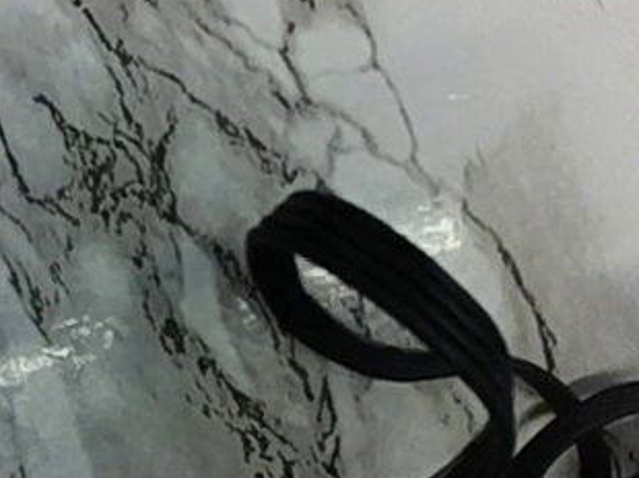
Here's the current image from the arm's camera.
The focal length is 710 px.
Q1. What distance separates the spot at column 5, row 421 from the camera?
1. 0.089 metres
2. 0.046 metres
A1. 1

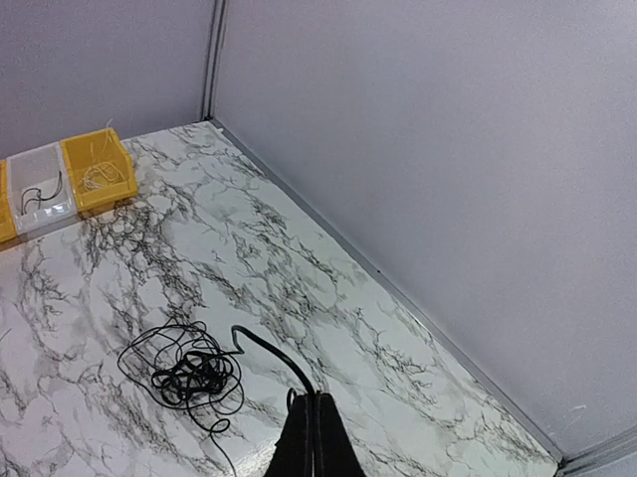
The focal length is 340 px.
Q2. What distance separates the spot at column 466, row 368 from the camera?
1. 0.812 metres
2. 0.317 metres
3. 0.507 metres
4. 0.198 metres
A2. 3

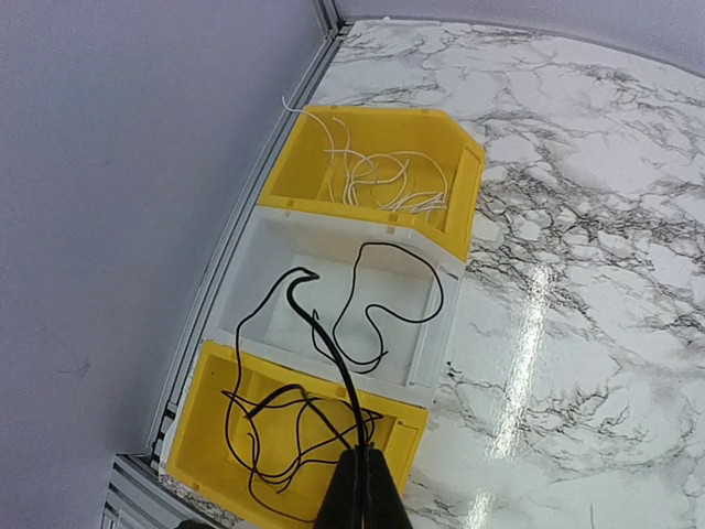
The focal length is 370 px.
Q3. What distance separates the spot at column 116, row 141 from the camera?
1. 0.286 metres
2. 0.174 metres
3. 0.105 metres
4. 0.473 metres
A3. 1

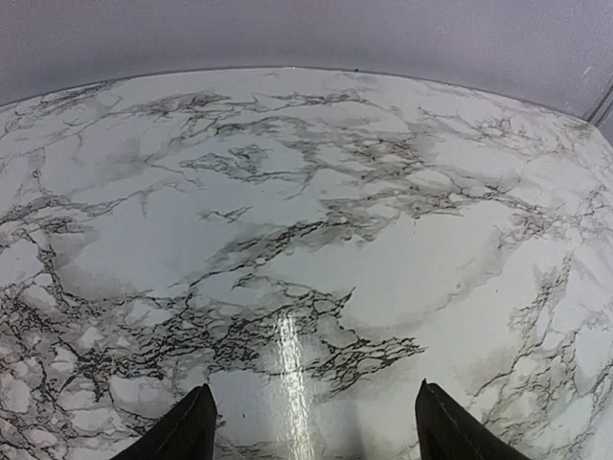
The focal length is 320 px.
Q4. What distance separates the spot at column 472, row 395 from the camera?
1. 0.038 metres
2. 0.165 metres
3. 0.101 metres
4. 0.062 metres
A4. 2

